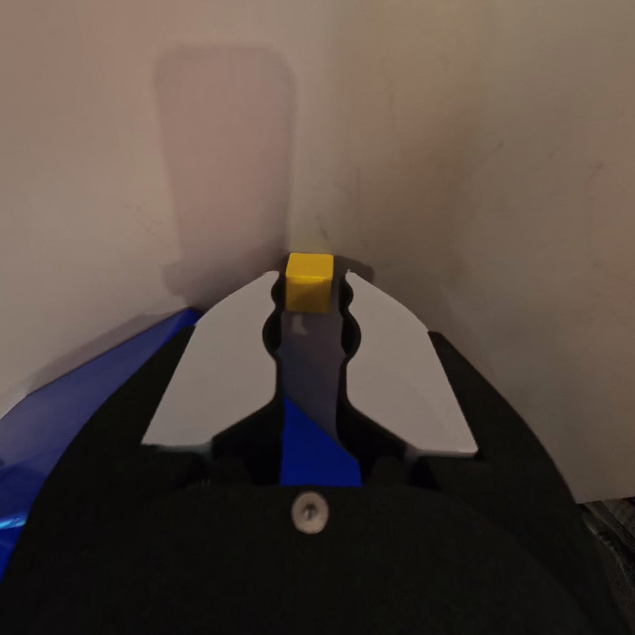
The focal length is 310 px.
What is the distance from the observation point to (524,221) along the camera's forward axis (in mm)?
128

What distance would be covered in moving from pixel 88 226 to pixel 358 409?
14.9 cm

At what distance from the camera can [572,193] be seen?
0.392 feet

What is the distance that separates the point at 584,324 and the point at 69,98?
0.819 feet

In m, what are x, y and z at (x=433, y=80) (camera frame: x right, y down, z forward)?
(0.038, -0.078, 0.098)

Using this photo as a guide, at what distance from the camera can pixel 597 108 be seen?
101mm

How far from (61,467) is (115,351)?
14.5 centimetres

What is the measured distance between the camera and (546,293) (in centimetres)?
15.1

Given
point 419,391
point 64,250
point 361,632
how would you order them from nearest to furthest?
point 361,632
point 419,391
point 64,250

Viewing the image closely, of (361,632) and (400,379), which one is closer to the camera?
(361,632)

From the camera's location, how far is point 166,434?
0.065 metres

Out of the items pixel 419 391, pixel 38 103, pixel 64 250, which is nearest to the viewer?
pixel 419 391

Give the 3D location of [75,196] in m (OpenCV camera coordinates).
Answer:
(-0.106, -0.053, 0.131)

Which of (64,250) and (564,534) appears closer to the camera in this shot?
(564,534)

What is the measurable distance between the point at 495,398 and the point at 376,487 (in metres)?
0.040

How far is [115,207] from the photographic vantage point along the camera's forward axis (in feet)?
0.439

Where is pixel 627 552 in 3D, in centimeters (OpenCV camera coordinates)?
(33.0, 24.9, 34.9)

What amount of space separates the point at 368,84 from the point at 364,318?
0.078m

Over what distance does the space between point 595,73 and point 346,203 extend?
88 mm

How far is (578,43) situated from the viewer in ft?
0.295

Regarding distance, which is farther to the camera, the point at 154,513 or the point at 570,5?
the point at 570,5

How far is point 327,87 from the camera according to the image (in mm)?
101

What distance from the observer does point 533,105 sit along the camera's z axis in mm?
101
